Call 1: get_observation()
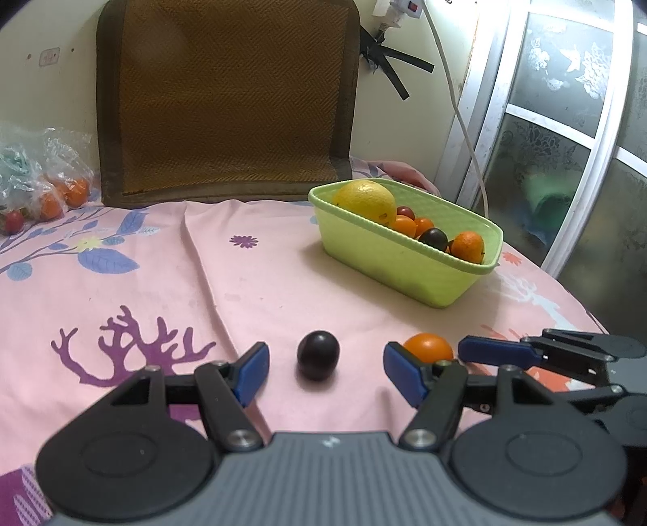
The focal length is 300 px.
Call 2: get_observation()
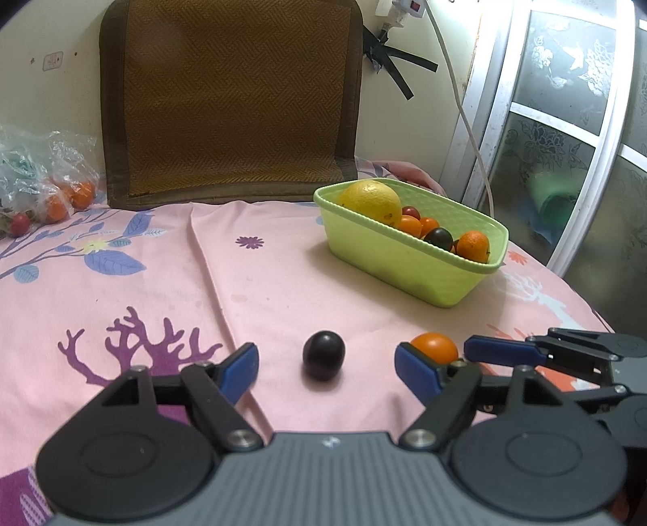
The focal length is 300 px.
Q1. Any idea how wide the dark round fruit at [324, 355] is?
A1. Somewhere near 0.022 m.

